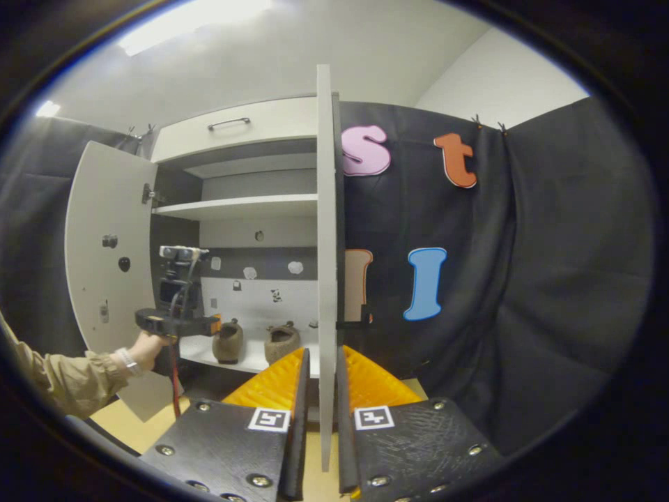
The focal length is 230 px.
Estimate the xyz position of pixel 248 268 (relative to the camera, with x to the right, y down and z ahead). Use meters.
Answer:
(-0.298, 0.067, 0.732)

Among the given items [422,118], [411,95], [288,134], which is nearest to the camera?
[288,134]

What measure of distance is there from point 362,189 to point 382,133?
0.881ft

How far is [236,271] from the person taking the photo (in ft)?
2.402

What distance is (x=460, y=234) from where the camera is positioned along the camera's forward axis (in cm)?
70.3

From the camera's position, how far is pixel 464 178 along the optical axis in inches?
27.26

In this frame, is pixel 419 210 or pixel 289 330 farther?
pixel 419 210

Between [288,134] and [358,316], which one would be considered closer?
[288,134]

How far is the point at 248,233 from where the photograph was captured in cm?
73.1

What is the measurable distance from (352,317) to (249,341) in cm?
35.3

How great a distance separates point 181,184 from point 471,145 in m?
1.097

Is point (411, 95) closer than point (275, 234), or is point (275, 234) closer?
point (275, 234)

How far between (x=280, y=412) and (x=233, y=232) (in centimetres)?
76.1

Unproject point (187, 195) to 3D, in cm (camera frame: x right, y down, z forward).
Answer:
(-49.8, -22.0, 62.3)

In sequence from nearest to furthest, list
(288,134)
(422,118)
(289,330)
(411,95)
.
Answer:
(288,134) → (289,330) → (422,118) → (411,95)

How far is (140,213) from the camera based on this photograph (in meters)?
0.395

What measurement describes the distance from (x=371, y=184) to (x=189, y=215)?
591 millimetres

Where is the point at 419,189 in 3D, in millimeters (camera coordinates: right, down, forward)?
(289, -235, 697)

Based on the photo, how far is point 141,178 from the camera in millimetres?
379

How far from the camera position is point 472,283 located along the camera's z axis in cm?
70.3

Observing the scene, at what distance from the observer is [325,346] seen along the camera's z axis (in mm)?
180

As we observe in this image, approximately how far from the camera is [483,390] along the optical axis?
663 millimetres

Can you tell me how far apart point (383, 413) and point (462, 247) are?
781 mm
